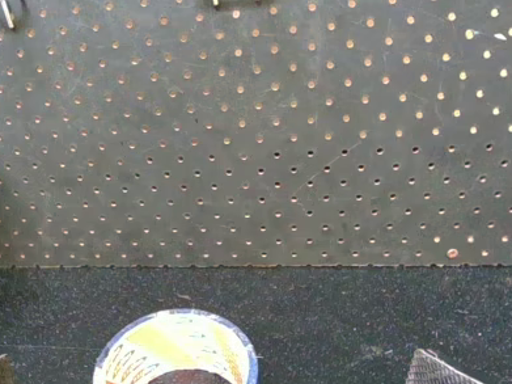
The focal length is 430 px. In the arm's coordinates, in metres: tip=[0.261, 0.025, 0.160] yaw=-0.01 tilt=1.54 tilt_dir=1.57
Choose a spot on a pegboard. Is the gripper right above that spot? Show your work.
Pegboard: at (334, 125)
Spot straight below the gripper: below the image
Error right in the image: about 0.086 m
Error up in the image: about 0.250 m
Image right, in the arm's axes = (cos(yaw), sin(yaw)) = (cos(-0.01), sin(-0.01)) = (1.000, -0.010)
Image up, in the arm's axes = (-sin(yaw), cos(yaw)) = (0.010, 1.000)
Move = error right * image right + error up * image up = 0.086 * (1.000, -0.010) + 0.250 * (0.010, 1.000) = (0.088, 0.249) m
New position = tip + move = (0.261, 0.025) + (0.088, 0.249) = (0.349, 0.274) m
Length of the move = sqrt(0.088^2 + 0.249^2) = 0.264 m
Lined up (within 0.02 m)? 0.264 >= 0.02, so no
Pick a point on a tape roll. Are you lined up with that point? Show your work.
Tape roll: at (177, 341)
Spot straight below the gripper: below the image
Error right in the image: about -0.036 m
Error up in the image: about 0.131 m
Image right, in the arm's axes = (cos(yaw), sin(yaw)) = (cos(-0.01), sin(-0.01)) = (1.000, -0.010)
Image up, in the arm's axes = (-sin(yaw), cos(yaw)) = (0.010, 1.000)
Move = error right * image right + error up * image up = -0.036 * (1.000, -0.010) + 0.131 * (0.010, 1.000) = (-0.035, 0.131) m
New position = tip + move = (0.261, 0.025) + (-0.035, 0.131) = (0.226, 0.156) m
Length of the move = sqrt((-0.035)^2 + 0.131^2) = 0.136 m
Lined up (within 0.02 m)? 0.136 >= 0.02, so no
